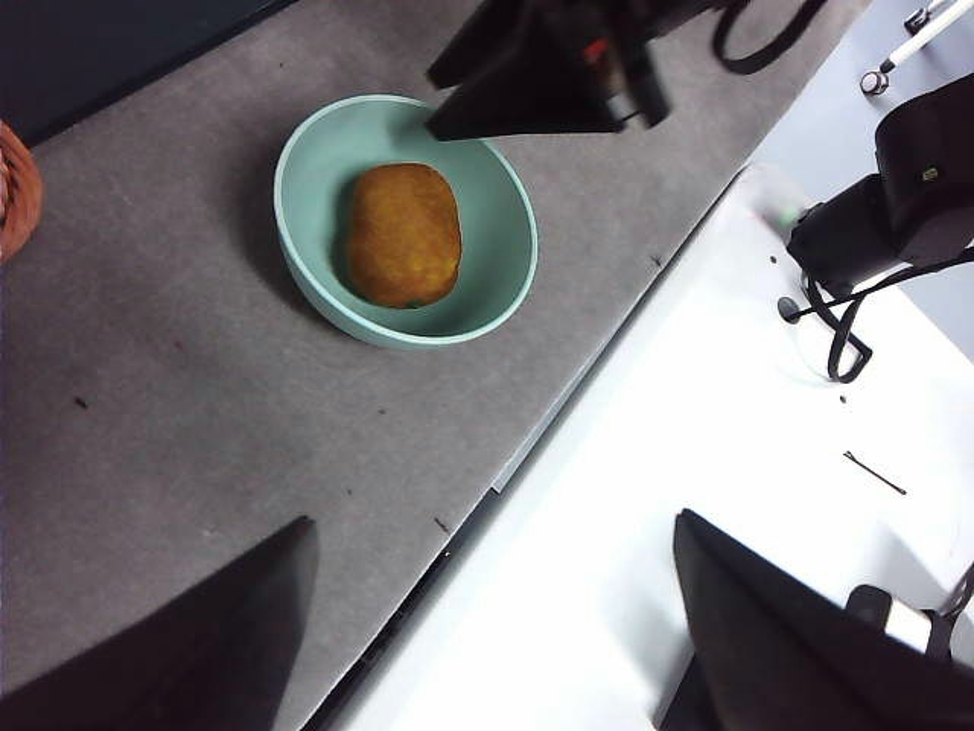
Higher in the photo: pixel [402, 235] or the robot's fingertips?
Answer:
pixel [402, 235]
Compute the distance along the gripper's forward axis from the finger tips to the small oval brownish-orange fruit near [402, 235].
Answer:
8.1 in
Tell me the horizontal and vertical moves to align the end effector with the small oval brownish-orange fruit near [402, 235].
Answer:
1.7 in left, 0.7 in up
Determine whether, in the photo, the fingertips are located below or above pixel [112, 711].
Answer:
above
